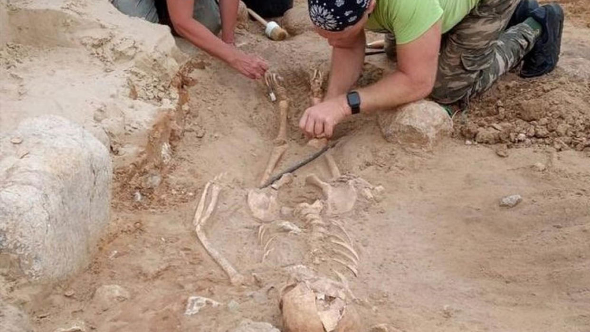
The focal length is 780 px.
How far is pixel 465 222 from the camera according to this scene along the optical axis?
3.21 meters

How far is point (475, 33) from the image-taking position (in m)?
3.88

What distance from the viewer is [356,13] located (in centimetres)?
322

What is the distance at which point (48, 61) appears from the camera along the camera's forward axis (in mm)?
3660

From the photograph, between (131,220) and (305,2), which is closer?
(131,220)

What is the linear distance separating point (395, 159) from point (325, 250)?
0.88 meters

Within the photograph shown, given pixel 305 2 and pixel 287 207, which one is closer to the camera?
pixel 287 207

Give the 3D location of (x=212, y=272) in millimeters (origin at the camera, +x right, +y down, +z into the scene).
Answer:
(-300, 389, 2828)

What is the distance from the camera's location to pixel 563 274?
9.21 ft

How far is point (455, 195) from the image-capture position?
11.2 feet

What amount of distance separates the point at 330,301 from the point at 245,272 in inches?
23.0

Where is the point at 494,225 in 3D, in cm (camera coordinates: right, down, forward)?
(82, 24, 317)

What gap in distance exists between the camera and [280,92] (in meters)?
4.32

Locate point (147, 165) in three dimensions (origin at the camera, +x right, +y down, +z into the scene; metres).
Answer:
(-0.65, 0.00, 3.44)

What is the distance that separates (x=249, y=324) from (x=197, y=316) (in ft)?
0.95

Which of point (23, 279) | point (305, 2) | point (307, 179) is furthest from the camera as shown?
point (305, 2)

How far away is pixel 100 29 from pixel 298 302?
2151 mm

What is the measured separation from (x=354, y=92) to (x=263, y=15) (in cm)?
222

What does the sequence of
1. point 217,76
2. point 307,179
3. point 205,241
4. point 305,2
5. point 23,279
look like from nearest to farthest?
point 23,279 < point 205,241 < point 307,179 < point 217,76 < point 305,2

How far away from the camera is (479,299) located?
2.71 m

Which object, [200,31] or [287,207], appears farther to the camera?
[200,31]

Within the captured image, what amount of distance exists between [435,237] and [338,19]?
3.22ft

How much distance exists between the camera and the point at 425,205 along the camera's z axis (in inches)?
132
